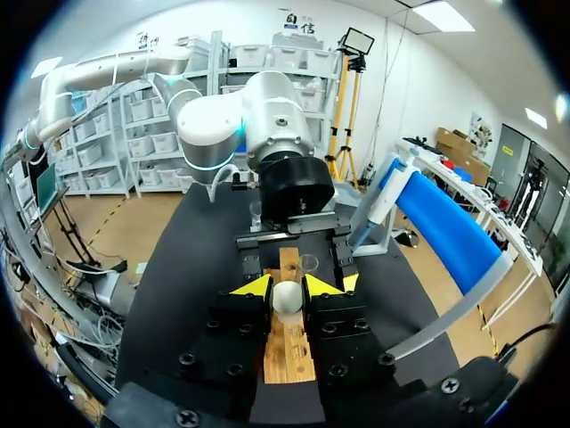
Operator: Compare the depth of pixel column 374, row 60 and pixel column 386, row 117; which is closer to the camera?
Robot: Pixel column 374, row 60.
Operator: Compare the depth of pixel column 406, row 71 and pixel column 427, row 225; which is closer to the camera?
Robot: Pixel column 427, row 225.
Operator: Compare the depth of pixel column 306, row 115 and pixel column 182, row 240; which is closer to the camera?
Robot: Pixel column 182, row 240.
Operator: Where along the depth axis is pixel column 349, row 289, counting from the camera?
Robot: About 0.19 m.
